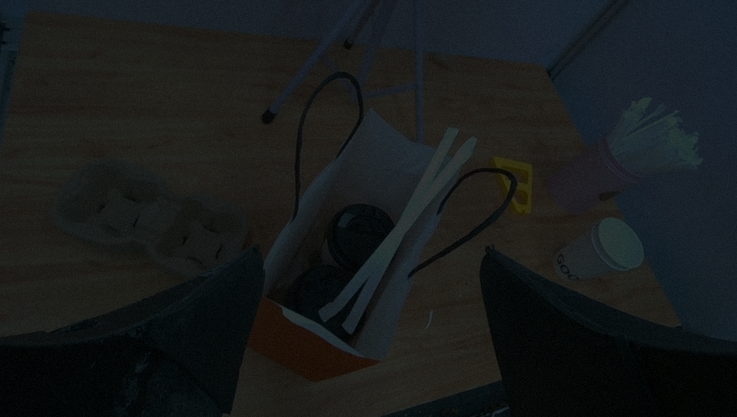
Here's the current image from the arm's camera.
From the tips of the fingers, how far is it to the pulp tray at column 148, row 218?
401 mm
